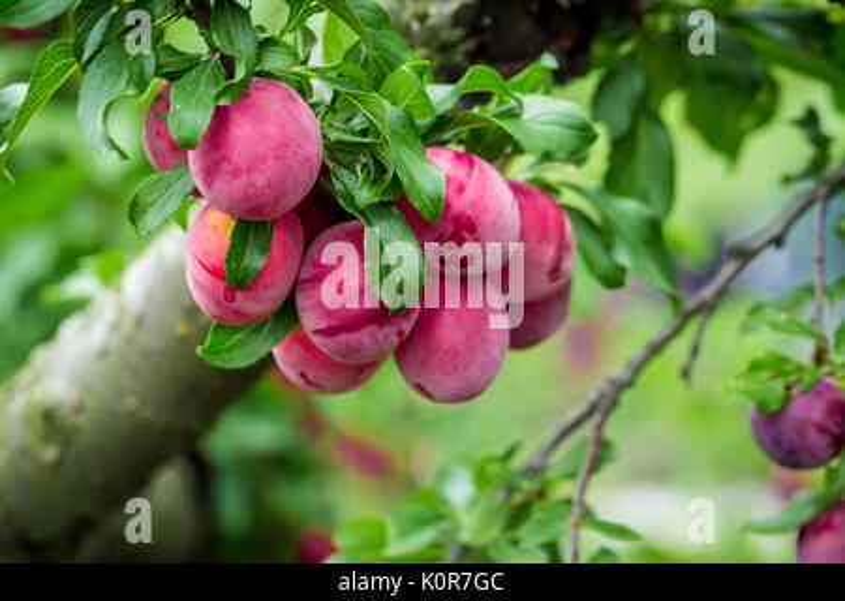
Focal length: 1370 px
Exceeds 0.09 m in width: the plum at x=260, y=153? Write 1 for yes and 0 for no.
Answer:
0
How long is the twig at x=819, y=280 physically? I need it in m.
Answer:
0.077
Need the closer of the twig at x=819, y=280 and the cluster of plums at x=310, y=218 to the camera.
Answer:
cluster of plums
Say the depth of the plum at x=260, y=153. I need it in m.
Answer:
0.444
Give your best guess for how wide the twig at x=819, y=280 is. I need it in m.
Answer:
0.004
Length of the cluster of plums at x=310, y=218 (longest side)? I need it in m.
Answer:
0.160
